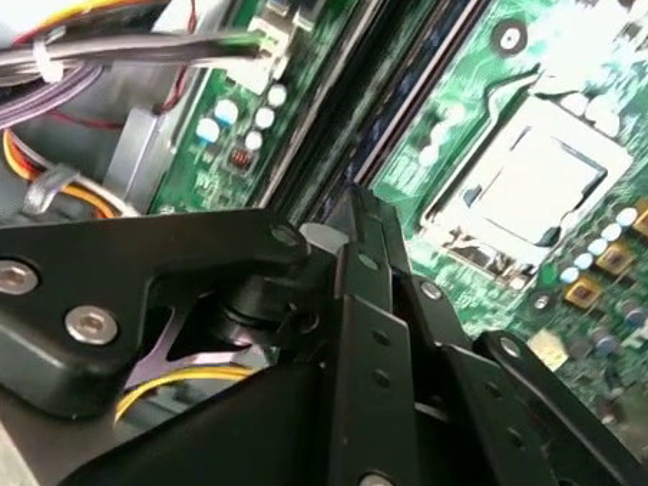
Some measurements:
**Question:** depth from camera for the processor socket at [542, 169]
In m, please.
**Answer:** 0.198 metres

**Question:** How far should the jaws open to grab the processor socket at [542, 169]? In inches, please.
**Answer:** 2.6 inches

